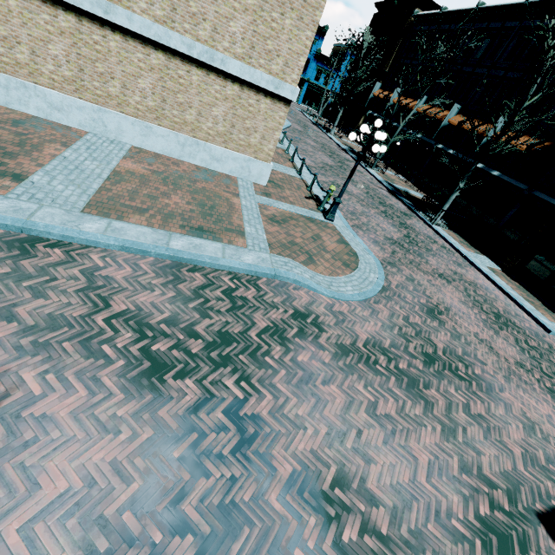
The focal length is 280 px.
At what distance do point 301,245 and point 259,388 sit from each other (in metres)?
4.97

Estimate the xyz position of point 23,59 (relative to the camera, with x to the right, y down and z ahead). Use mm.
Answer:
(-7245, -6229, 7926)

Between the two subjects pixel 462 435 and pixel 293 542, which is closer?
pixel 293 542

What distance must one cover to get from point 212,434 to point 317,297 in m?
4.07

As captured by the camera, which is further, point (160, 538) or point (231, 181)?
point (231, 181)

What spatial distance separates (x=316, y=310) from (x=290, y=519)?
12.9 ft

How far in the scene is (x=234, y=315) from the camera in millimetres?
5473

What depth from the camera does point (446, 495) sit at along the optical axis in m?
4.22

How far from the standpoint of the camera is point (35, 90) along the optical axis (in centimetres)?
832

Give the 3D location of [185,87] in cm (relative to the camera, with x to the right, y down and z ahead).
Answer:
(-297, -613, 894)

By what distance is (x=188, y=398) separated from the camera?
12.9 feet

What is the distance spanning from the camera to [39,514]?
2631 millimetres

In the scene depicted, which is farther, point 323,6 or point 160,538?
point 323,6

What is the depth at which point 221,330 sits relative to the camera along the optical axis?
507 centimetres

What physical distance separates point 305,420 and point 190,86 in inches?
398

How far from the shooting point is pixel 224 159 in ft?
34.3

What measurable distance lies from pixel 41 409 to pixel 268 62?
1044cm

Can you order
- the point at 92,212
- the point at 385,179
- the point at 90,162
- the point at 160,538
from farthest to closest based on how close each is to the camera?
1. the point at 385,179
2. the point at 90,162
3. the point at 92,212
4. the point at 160,538

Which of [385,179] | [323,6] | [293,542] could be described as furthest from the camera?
[385,179]

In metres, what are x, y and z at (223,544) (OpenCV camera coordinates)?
(-0.57, 2.82, 2.93)

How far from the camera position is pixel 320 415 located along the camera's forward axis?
176 inches

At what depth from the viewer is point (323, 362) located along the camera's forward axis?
17.6ft

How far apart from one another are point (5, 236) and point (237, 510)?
5.81 meters
